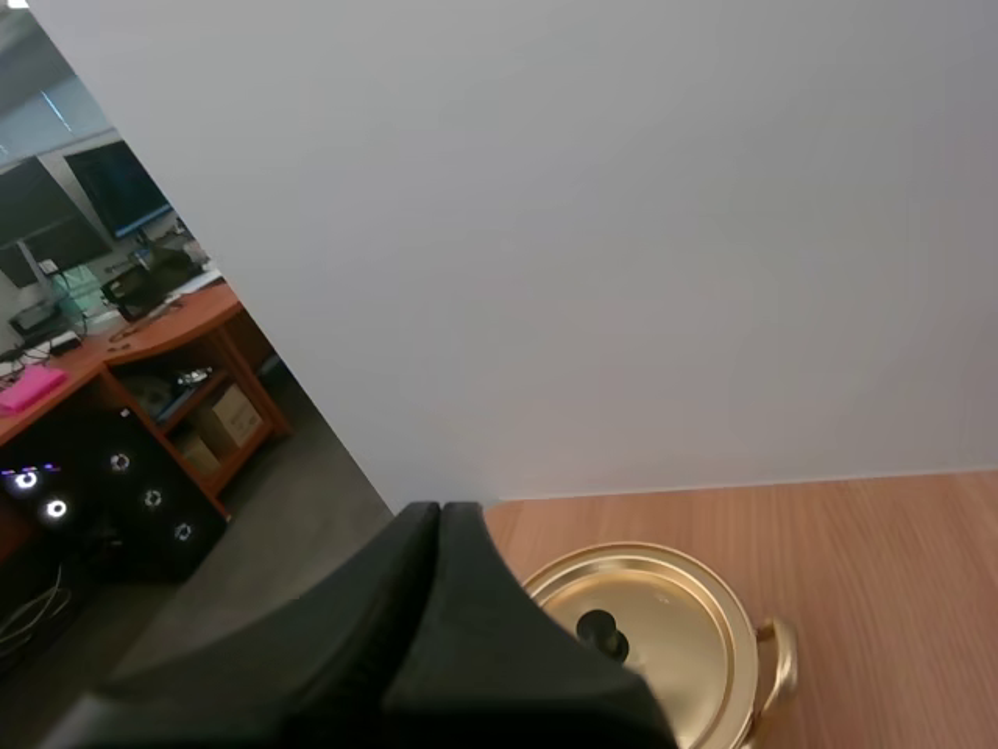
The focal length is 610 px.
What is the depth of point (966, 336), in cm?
39.7
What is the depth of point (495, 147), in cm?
39.3
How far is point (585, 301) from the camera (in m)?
0.453
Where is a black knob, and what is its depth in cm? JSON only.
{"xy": [598, 631], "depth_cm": 35.1}
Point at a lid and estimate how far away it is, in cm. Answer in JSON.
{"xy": [680, 631], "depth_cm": 35.7}
